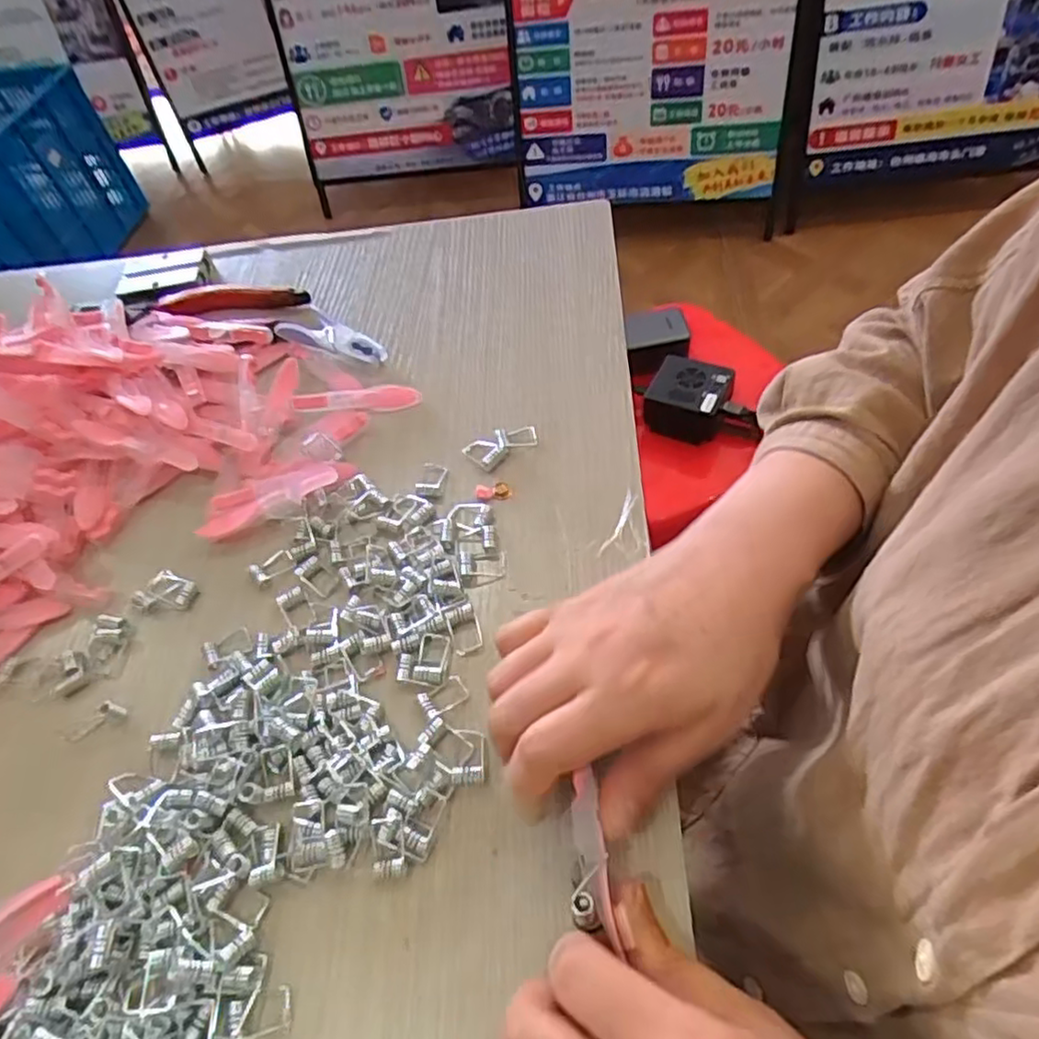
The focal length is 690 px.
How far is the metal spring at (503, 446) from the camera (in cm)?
38.9
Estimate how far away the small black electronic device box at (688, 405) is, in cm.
73.1
